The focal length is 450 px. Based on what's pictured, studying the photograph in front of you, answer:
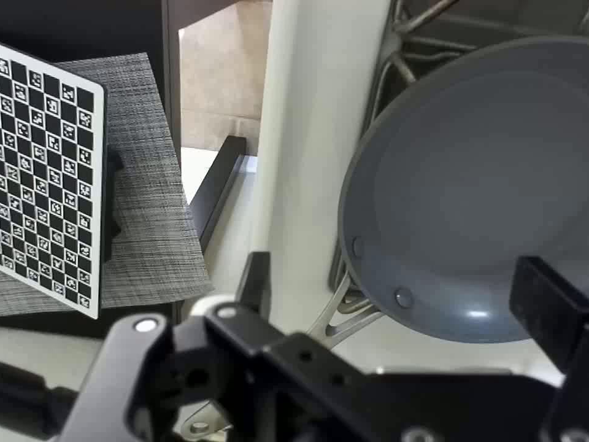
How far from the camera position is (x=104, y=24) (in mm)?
464

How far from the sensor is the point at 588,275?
12.04 inches

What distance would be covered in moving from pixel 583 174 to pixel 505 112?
7.2 cm

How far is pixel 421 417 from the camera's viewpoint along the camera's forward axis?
7.2 centimetres

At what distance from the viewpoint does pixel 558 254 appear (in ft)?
1.05

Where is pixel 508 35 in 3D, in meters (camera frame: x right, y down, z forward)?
(0.147, -0.127, 0.306)

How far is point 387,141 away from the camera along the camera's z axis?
28.3 centimetres

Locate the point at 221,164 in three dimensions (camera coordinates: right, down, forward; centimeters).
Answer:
(-18.5, -14.4, 115.6)

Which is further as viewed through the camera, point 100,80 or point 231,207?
point 231,207

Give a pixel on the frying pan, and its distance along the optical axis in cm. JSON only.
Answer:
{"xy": [504, 184], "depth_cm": 30.7}

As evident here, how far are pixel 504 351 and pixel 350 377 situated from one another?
405 mm

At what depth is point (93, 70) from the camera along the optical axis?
1.598ft

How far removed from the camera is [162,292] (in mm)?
635

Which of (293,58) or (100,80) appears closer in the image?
(293,58)

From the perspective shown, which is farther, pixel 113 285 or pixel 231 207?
pixel 231 207

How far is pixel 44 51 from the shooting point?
18.97 inches

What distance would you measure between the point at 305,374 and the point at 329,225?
28.5 cm

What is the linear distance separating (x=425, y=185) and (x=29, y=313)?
2.076 feet
